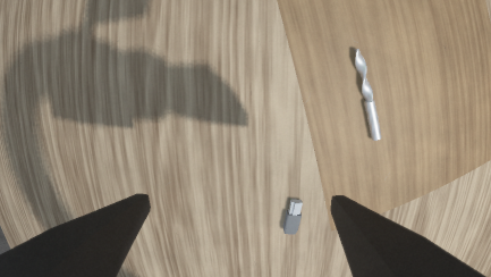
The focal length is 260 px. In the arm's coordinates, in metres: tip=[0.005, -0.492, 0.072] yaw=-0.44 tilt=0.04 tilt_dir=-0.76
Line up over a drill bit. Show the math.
Drill bit: at (367, 98)
Going straight down, the gripper lands at: (243, 144)
Offset right in the image ~ 0.122 m
Offset up in the image ~ 0.046 m
Image right, in the arm's axes = (cos(yaw), sin(yaw)) = (cos(-0.44), sin(-0.44)) = (0.905, -0.426)
Image up, in the arm's axes = (-sin(yaw), cos(yaw)) = (0.426, 0.905)
Move = offset right * image right + offset up * image up = 0.122 * (0.905, -0.426) + 0.046 * (0.426, 0.905) = (0.130, -0.010) m
New position = tip + move = (0.005, -0.492) + (0.130, -0.010) = (0.135, -0.502) m
Length of the move = sqrt(0.130**2 + (-0.010)**2) = 0.130 m
Lined up before the move (within 0.02 m)? 0.130 >= 0.02, so no
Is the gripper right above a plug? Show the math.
Plug: at (293, 217)
Going straight down, the gripper lands at: (243, 144)
Offset right in the image ~ 0.050 m
Offset up in the image ~ -0.079 m
Image right, in the arm's axes = (cos(yaw), sin(yaw)) = (cos(-0.44), sin(-0.44)) = (0.905, -0.426)
Image up, in the arm's axes = (-sin(yaw), cos(yaw)) = (0.426, 0.905)
Move = offset right * image right + offset up * image up = 0.050 * (0.905, -0.426) + (-0.079) * (0.426, 0.905) = (0.012, -0.093) m
New position = tip + move = (0.005, -0.492) + (0.012, -0.093) = (0.017, -0.585) m
Length of the move = sqrt(0.012**2 + (-0.093)**2) = 0.094 m
Lined up (within 0.02 m)? 0.094 >= 0.02, so no
